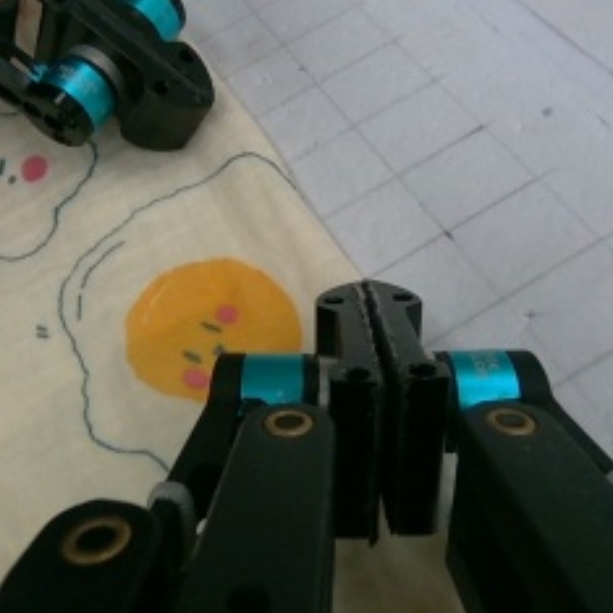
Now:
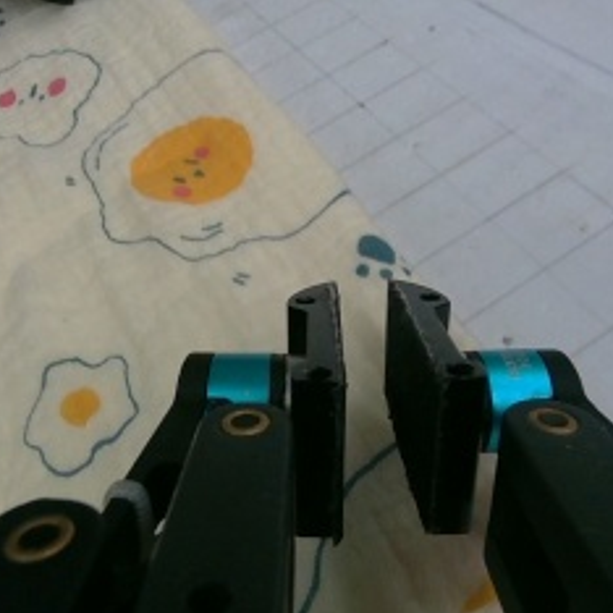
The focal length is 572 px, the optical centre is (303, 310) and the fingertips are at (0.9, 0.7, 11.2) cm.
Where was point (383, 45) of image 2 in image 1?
[477, 133]
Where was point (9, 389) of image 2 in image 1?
out of view
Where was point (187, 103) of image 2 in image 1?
[209, 227]
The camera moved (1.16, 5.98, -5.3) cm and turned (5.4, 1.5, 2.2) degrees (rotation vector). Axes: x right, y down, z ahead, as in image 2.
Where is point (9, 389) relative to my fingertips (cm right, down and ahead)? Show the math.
In image 1: out of view, so can't triangulate
Depth ≈ 14.6 cm
Right of the camera = (x - centre x) * depth / focal length = (9 - 303) * 14.6 / 572 = -7.5 cm
Down from the camera = (y - centre y) * depth / focal length = (389 - 310) * 14.6 / 572 = 2.0 cm
From the fingertips = (right, down, depth) - fingertips = (-7.5, 2.0, 14.6) - (0.9, 0.7, 11.2) = (-8.4, 1.3, 3.4) cm
Between the fingers? no
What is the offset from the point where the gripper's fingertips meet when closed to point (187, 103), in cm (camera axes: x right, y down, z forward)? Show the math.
In image 1: (209, 227)
Lens distortion: small
With the camera's turn undone = (209, 227) rotated by (-5.4, -1.5, -2.2) degrees = (192, 285)
Disparity in y = 285 - 103 = 182 px
Pixels from centre = 285 - 310 = -25 px
Depth = (focal length * move down - pixels from centre * move ahead) / disparity = (572 * 5.98 - (-25) * (-5.3)) / 182 = (3420.56 - 132.5) / 182 = 3288.06 / 182 = 18.1 cm
Right of the camera = (x - centre x) * depth / focal length = (187 - 303) * 18.1 / 572 = -3.7 cm
Down from the camera = (y - centre y) * depth / focal length = (103 - 310) * 18.1 / 572 = -6.6 cm
From the fingertips = (right, down, depth) - fingertips = (-3.7, -6.6, 18.1) - (0.9, 0.7, 11.2) = (-4.6, -7.3, 6.9) cm
Between the fingers? no
